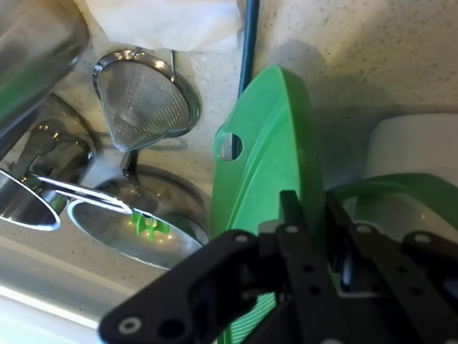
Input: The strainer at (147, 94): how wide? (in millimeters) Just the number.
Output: 74
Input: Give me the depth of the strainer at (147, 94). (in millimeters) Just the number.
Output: 286
